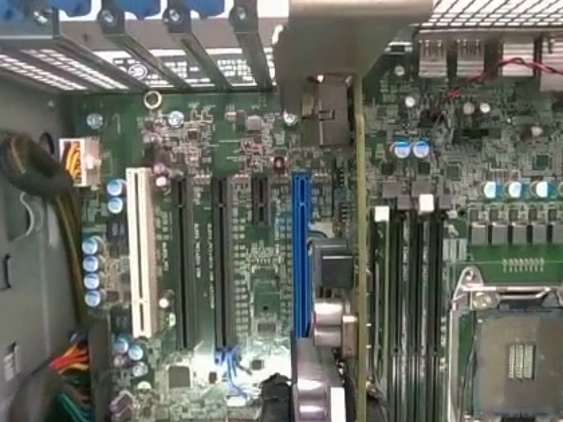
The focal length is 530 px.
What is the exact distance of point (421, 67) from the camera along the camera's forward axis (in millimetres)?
250

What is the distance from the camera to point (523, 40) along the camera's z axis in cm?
23.6

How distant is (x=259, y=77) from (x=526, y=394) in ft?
0.70

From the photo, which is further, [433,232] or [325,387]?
[433,232]

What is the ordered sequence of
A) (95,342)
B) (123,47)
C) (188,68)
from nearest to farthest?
(123,47) < (188,68) < (95,342)

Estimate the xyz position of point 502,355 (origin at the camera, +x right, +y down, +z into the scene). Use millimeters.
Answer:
(116, 76, 272)

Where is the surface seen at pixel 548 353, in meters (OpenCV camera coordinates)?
(0.141, 0.075, 0.271)

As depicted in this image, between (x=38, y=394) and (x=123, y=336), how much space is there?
0.06m

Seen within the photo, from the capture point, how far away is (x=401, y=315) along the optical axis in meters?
0.27

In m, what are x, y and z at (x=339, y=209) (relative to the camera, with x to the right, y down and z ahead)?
(0.030, -0.001, 0.270)

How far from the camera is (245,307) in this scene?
275 mm

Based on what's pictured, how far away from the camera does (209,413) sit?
27.9 cm

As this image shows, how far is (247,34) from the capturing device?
0.552ft

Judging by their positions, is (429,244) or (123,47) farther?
(429,244)

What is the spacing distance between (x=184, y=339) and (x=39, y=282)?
7.5 centimetres

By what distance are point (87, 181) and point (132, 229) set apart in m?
0.03

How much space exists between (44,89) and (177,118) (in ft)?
0.20

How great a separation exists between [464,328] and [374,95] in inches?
5.10

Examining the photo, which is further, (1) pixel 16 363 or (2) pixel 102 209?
(2) pixel 102 209

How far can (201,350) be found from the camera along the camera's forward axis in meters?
0.28

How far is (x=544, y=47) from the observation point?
0.24 metres

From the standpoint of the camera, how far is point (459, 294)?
0.27m

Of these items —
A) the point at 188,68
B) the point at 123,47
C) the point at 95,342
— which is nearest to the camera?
the point at 123,47
